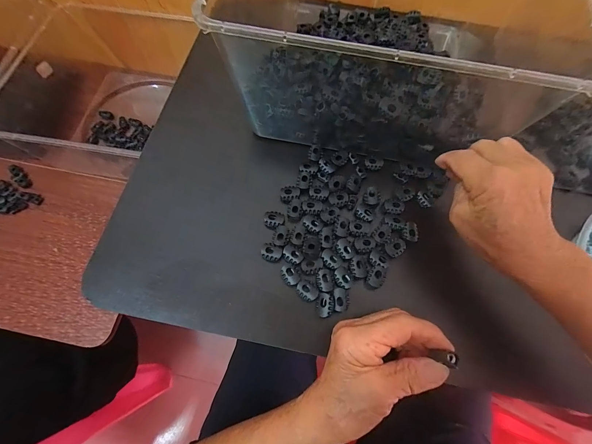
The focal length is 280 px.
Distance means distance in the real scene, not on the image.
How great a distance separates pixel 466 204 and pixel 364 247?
97 mm

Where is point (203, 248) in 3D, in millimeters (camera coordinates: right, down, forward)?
(-117, 33, 352)

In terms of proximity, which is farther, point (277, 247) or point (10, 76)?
point (10, 76)

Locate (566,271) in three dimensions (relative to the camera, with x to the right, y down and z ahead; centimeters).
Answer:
(19.2, 3.5, 19.8)

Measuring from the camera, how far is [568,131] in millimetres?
354

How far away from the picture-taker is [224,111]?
39.0 cm

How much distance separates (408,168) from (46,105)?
684 millimetres

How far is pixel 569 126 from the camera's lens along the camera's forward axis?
35.5 cm

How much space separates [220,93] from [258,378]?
0.47 metres

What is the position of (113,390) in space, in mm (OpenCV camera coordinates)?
(-402, 373, 615)

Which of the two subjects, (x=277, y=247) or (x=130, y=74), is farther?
(x=130, y=74)

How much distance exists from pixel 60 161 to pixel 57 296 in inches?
10.95

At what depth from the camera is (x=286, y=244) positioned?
0.28 metres

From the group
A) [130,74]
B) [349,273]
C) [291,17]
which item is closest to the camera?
[349,273]

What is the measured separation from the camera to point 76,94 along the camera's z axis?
59.8 cm

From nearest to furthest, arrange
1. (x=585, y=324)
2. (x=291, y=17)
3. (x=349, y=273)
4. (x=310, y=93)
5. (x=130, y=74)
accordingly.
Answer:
(x=585, y=324), (x=349, y=273), (x=310, y=93), (x=291, y=17), (x=130, y=74)

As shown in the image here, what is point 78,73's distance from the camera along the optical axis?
594 mm

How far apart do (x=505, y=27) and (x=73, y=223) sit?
777 mm

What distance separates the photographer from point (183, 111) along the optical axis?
356 millimetres

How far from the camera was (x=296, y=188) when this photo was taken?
0.994 feet

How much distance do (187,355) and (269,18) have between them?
964 millimetres

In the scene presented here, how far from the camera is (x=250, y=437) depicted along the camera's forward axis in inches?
8.94
